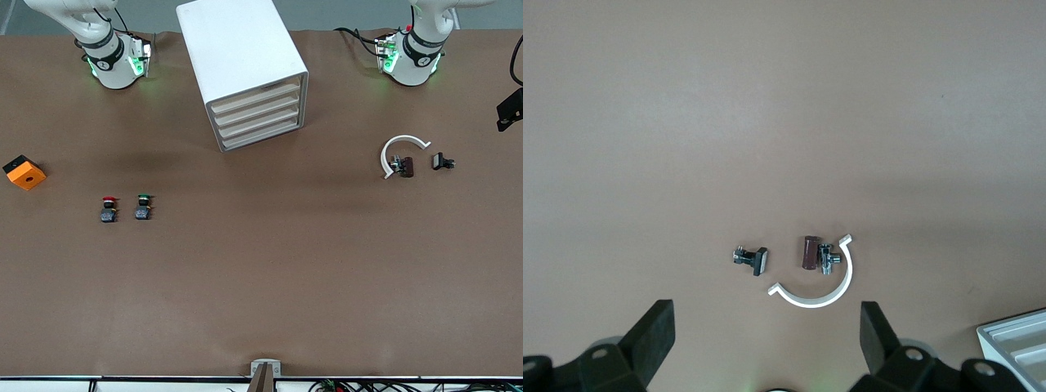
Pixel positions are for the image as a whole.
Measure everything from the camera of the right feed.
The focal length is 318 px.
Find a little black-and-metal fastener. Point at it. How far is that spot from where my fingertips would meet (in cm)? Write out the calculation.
Where the fingertips would meet: at (767, 319), depth ≈ 16.4 cm
Little black-and-metal fastener: at (751, 259), depth ≈ 62.0 cm
Ahead = object depth - fingertip depth = 62.0 - 16.4 = 45.6 cm
Right of the fingertips ≈ -6.0 cm
Down from the fingertips ≈ 5.5 cm
Total distance = √(ahead² + right² + down²) = √(45.6² + (-6.0)² + 5.5²) = 46.3 cm
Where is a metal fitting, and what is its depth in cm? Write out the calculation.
Location: (826, 260)
Edge pixels: (828, 244), (832, 270)
Apparent size = √((832 - 828)² + (270 - 244)²) = 26 px
True size ≈ 5.2 cm
Depth = focal length · true size / apparent size = 318 · 5.2 / 26 = 63.6 cm
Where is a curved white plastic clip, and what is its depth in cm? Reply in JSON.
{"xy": [831, 297], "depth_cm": 62.8}
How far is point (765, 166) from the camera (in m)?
0.606
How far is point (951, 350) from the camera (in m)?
0.651
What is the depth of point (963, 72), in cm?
55.5
